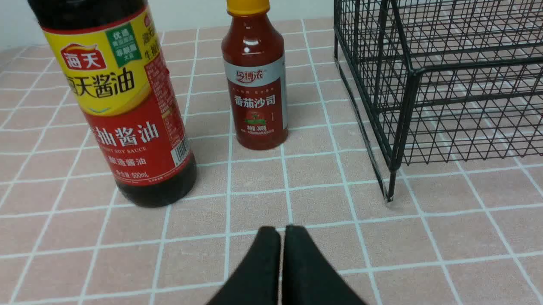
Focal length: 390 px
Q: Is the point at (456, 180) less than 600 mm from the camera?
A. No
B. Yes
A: B. Yes
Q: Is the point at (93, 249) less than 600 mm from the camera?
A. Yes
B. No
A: A. Yes
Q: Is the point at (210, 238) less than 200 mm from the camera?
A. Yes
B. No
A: B. No
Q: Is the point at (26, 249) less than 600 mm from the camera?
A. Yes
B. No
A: A. Yes
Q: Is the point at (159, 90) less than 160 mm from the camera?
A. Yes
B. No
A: B. No
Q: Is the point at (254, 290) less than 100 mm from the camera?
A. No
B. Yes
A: B. Yes
